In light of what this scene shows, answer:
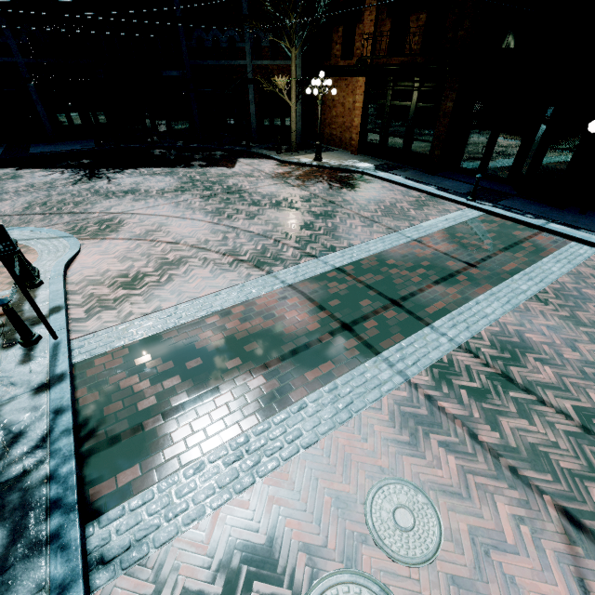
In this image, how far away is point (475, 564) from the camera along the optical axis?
9.16 feet

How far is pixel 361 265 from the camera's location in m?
7.18

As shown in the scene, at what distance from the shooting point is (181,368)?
4.62m

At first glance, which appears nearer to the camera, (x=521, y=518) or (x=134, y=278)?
(x=521, y=518)

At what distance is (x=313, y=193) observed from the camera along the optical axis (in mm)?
11539

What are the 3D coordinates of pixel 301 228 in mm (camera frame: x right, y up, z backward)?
(125, 2072, -8898)

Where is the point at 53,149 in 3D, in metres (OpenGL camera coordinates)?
(-14.32, 8.70, -17.45)

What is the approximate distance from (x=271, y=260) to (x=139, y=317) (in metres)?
3.15

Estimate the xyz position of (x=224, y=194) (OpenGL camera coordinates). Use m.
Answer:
(-2.81, 3.95, -11.44)

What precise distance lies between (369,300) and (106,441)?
190 inches

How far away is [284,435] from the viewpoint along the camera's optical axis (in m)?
3.77

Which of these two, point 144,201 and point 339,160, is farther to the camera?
point 339,160

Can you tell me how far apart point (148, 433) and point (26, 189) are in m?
13.5

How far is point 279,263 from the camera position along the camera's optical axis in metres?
7.21

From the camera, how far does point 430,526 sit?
302 centimetres

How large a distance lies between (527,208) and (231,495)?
39.2 feet

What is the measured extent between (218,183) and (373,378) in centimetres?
1111

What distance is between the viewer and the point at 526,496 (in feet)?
10.6

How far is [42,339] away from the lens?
4.92 metres

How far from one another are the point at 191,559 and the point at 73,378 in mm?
3127

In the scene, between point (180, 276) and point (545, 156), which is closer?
point (180, 276)

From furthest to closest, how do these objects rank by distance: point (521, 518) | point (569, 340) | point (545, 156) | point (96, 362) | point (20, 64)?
point (20, 64), point (545, 156), point (569, 340), point (96, 362), point (521, 518)

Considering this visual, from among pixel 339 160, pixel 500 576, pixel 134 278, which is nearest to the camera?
pixel 500 576
